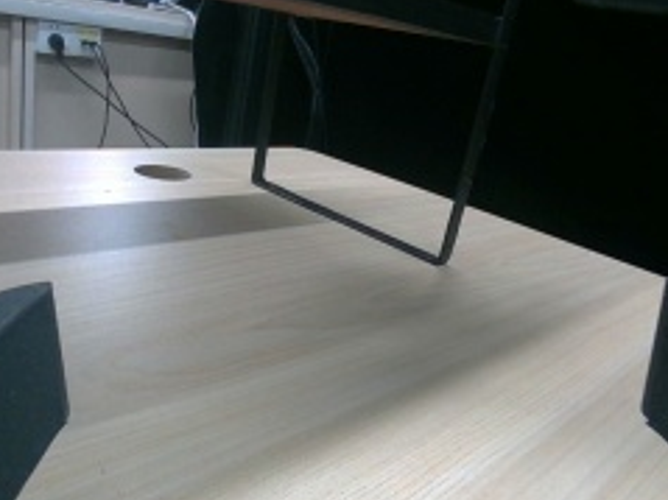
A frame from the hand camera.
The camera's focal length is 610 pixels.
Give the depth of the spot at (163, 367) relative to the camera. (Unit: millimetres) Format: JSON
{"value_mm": 242}
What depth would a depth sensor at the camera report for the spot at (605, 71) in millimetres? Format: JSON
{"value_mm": 1102}
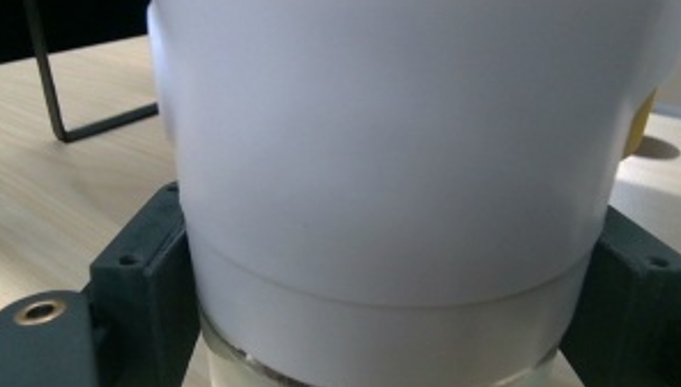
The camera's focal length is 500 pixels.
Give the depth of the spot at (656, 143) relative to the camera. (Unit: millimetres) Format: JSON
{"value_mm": 406}
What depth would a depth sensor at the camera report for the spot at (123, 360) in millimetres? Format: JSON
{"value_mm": 74}
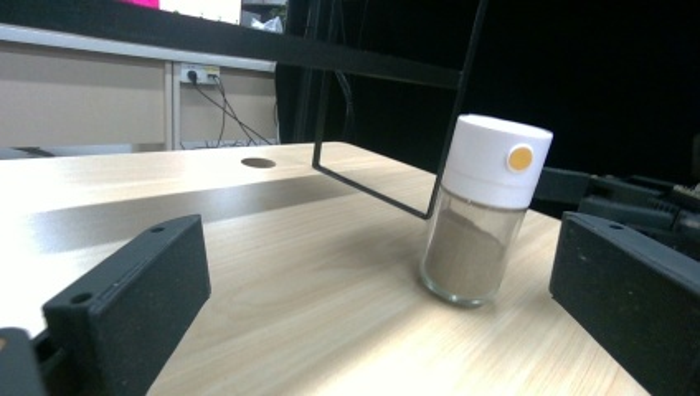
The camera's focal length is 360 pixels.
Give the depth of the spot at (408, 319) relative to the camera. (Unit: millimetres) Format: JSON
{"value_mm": 242}
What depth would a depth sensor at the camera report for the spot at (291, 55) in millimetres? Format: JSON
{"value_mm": 221}
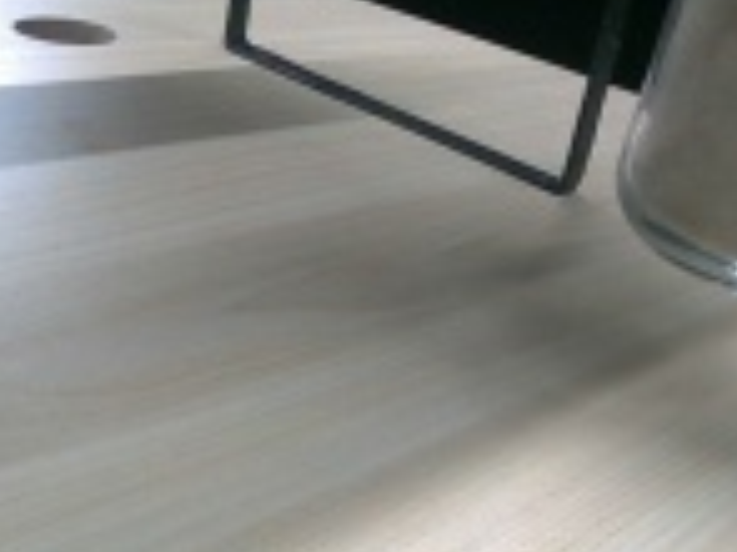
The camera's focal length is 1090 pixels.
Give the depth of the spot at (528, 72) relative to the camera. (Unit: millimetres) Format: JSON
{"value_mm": 618}
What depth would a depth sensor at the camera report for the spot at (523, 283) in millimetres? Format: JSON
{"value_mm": 344}
